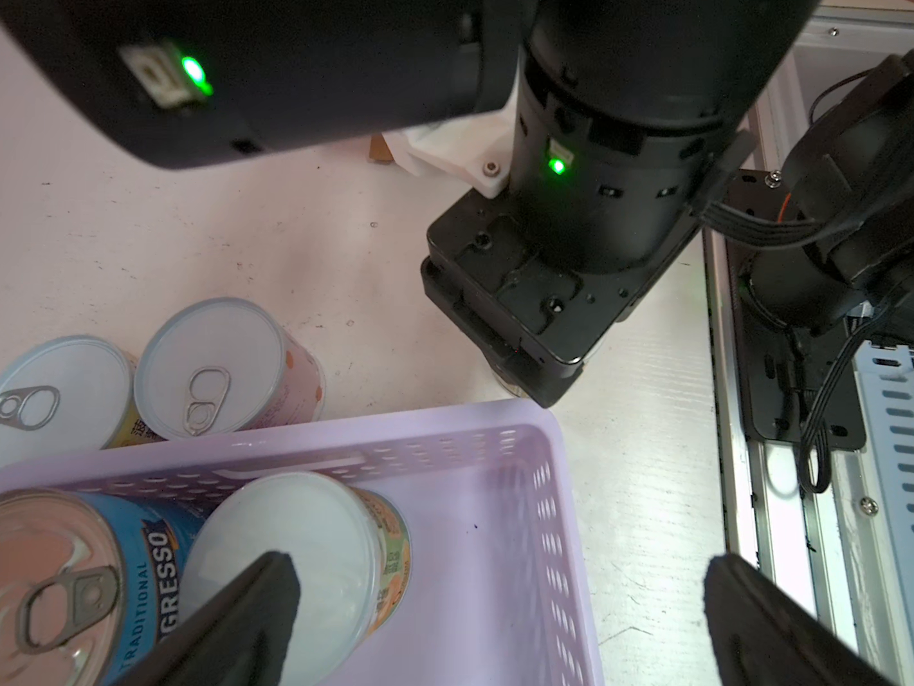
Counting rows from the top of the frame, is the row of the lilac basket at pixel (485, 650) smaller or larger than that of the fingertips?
larger
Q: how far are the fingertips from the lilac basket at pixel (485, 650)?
17.3 cm
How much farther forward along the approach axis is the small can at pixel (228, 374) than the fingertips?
12.8 cm
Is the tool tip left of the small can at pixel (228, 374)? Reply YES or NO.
NO
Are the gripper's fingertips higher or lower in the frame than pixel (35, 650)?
higher
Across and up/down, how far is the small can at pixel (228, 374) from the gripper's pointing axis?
left by 13.9 cm, down by 3.0 cm
